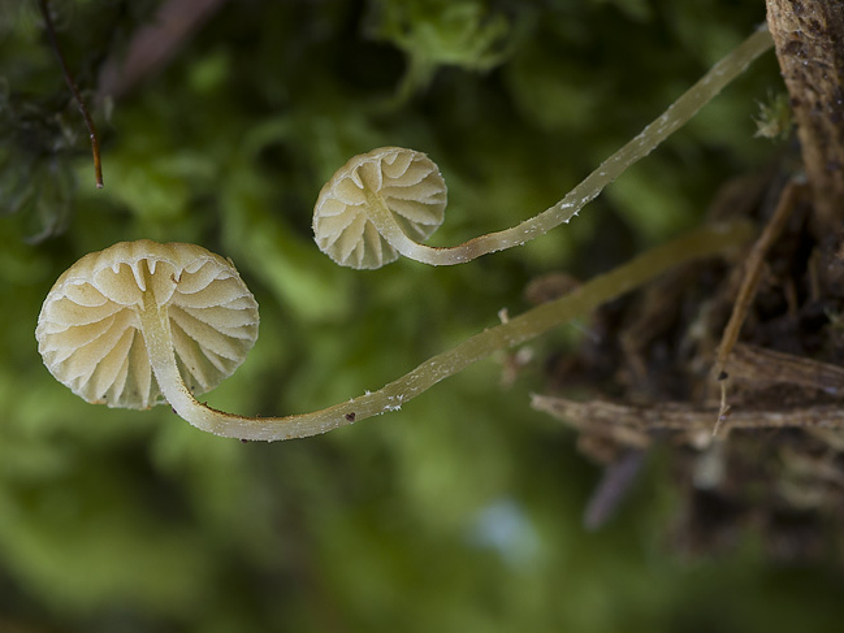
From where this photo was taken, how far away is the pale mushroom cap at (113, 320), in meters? About 0.059 m.
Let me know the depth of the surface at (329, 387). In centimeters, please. About 7.8 cm.
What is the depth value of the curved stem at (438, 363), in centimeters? About 5.7 cm.
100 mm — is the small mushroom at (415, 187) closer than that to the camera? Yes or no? Yes.
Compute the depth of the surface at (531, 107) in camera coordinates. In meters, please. About 0.076 m.
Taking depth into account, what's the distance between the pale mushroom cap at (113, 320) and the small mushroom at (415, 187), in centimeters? About 1.3 cm.
